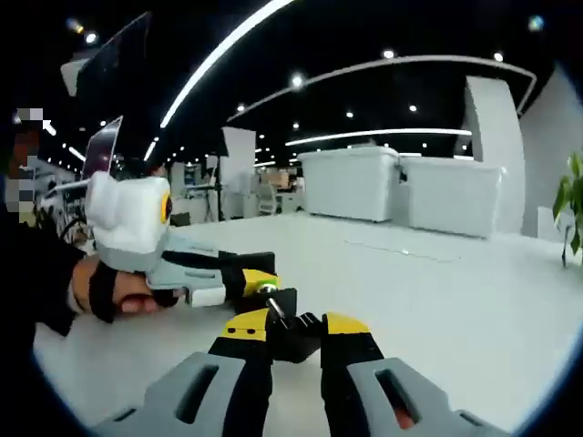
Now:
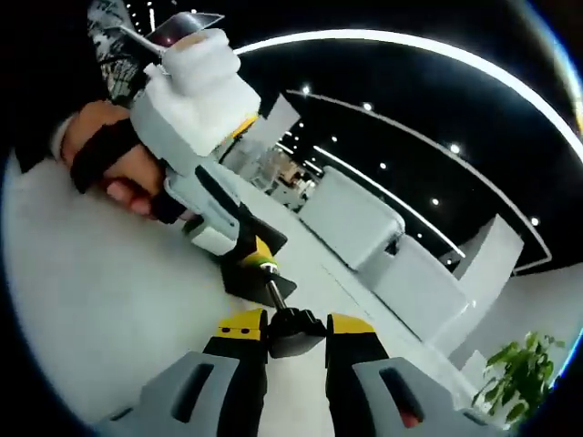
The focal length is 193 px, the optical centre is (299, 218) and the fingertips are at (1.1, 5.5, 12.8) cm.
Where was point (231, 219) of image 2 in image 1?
[211, 273]
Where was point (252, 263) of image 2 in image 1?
[253, 292]
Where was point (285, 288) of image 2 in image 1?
[285, 297]
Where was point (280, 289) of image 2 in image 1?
[278, 302]
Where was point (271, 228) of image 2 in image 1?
[253, 255]
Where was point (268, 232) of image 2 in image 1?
[252, 259]
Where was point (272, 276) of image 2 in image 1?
[270, 294]
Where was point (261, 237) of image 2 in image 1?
[249, 266]
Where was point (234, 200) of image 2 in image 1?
[211, 255]
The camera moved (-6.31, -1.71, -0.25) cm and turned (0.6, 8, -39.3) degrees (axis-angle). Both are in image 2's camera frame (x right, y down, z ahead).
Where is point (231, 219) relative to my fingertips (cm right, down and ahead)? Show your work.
In image 1: (211, 273)
Lens distortion: too large to triangulate
Estimated depth ~ 14.0 cm
Right of the camera ~ -5.1 cm
Down from the camera ~ 0.1 cm
From the fingertips = (right, down, depth) - fingertips = (-5.1, 0.1, 14.0) - (1.1, 5.5, 12.8) = (-6.2, -5.4, 1.2) cm
Is that point where the fingertips would close? no
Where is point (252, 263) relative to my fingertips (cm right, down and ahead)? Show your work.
In image 1: (253, 292)
Lens distortion: too large to triangulate
Estimated depth ~ 14.9 cm
Right of the camera ~ -3.8 cm
Down from the camera ~ 3.6 cm
From the fingertips = (right, down, depth) - fingertips = (-3.8, 3.6, 14.9) - (1.1, 5.5, 12.8) = (-4.9, -1.9, 2.1) cm
Is that point where the fingertips would close? no
